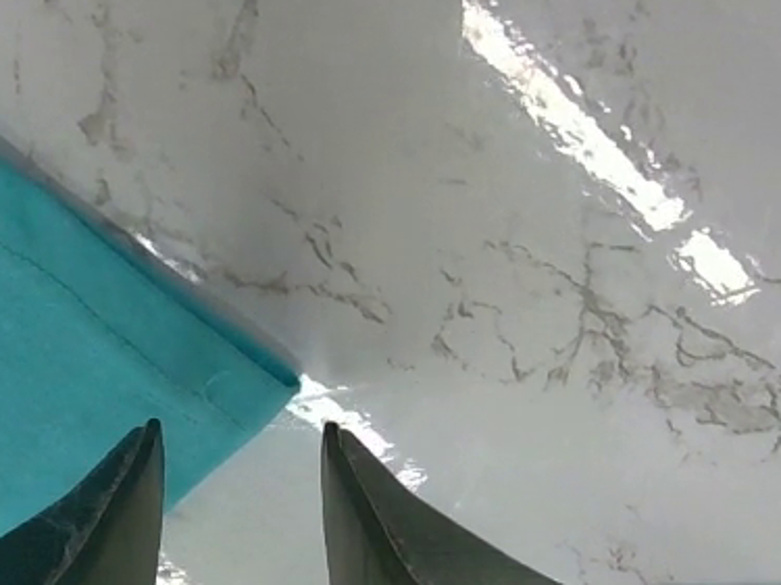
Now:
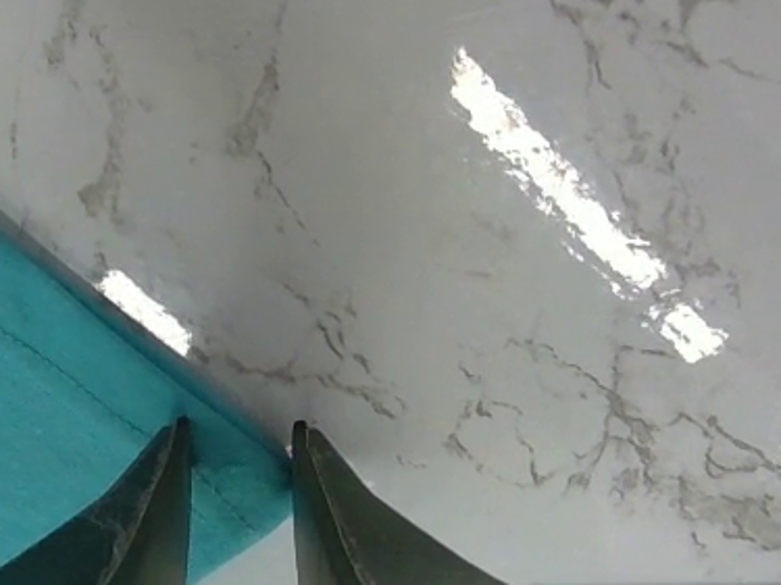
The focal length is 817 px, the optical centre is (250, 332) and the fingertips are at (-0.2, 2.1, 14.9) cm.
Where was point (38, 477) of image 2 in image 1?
[50, 391]
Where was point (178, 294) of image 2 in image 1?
[174, 215]
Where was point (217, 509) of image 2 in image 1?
[210, 414]
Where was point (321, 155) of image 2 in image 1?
[301, 75]
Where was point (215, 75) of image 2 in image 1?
[199, 5]
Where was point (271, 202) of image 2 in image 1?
[257, 123]
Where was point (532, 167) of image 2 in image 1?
[498, 76]
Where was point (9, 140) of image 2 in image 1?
[12, 76]
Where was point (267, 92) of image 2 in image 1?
[248, 18]
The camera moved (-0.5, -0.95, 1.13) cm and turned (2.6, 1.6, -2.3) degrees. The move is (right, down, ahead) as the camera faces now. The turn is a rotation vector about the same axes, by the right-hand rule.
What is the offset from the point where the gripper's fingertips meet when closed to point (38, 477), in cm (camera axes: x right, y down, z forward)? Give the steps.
Match in image 1: (50, 391)
Lens distortion: small
Without the rotation = (50, 391) rotated by (-2.6, -1.6, 2.3) degrees = (22, 420)
Parallax in y = 420 - 477 = -57 px
Pixels from centre = 420 - 332 = 88 px
Depth = (focal length * move down - pixels from centre * move ahead) / parallax = (817 * (-0.95) - 88 * 1.13) / (-57) = (-776.15 - 99.44) / (-57) = -875.59 / (-57) = 15.4 cm
Right of the camera = (x - centre x) * depth / focal length = (38 - 250) * 15.4 / 817 = -4.0 cm
Down from the camera = (y - centre y) * depth / focal length = (477 - 332) * 15.4 / 817 = 2.7 cm
Offset = (right, down, depth) - fingertips = (-4.0, 2.7, 15.4) - (-0.2, 2.1, 14.9) = (-3.8, 0.6, 0.5) cm
Is that point where the fingertips would close? maybe
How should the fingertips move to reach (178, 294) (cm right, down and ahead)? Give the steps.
Match in image 1: (174, 215)
Lens distortion: small
Without the rotation = (174, 215) rotated by (-2.6, -1.6, 2.3) degrees = (155, 249)
Parallax in y = 249 - 294 = -45 px
Pixels from centre = 249 - 332 = -83 px
Depth = (focal length * move down - pixels from centre * move ahead) / parallax = (817 * (-0.95) - (-83) * 1.13) / (-45) = (-776.15 - (-93.79)) / (-45) = -682.36 / (-45) = 15.2 cm
Right of the camera = (x - centre x) * depth / focal length = (178 - 250) * 15.2 / 817 = -1.3 cm
Down from the camera = (y - centre y) * depth / focal length = (294 - 332) * 15.2 / 817 = -0.7 cm
Offset = (right, down, depth) - fingertips = (-1.3, -0.7, 15.2) - (-0.2, 2.1, 14.9) = (-1.1, -2.8, 0.3) cm
Is that point where the fingertips would close? no
